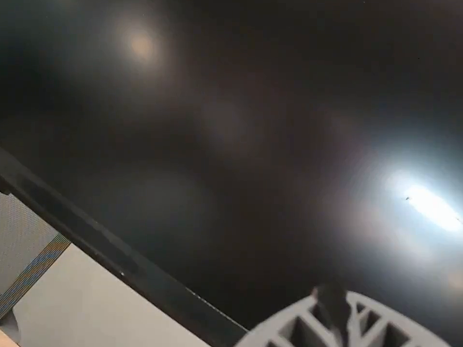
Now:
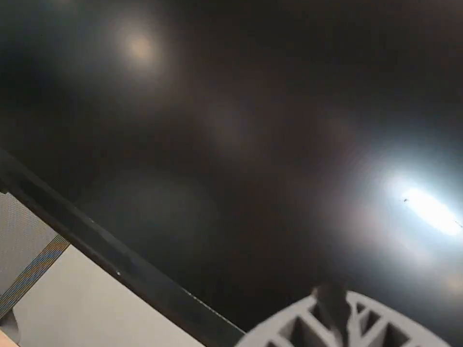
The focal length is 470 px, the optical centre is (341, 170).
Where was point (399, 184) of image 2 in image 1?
[401, 182]
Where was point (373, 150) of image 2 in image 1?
[375, 147]
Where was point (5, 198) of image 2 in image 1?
[6, 198]
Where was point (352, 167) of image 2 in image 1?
[351, 168]
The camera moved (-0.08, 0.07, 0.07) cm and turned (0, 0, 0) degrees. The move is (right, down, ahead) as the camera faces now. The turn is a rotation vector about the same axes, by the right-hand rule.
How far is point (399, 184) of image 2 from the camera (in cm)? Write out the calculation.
Same point in image 1: (401, 182)
Lens distortion: small
With the camera's turn undone = (401, 182) rotated by (0, 0, 0) degrees = (401, 182)
Shift in x = 401 - 399 = 2 px, too small to triangulate
Depth by eye: about 23.9 cm
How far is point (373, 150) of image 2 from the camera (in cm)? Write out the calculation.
Same point in image 1: (375, 147)
Lens distortion: small
With the camera's turn undone = (375, 147) rotated by (0, 0, 0) degrees = (375, 147)
Shift in y = 147 - 150 = -3 px, too small to triangulate
Depth by eye: about 24.0 cm
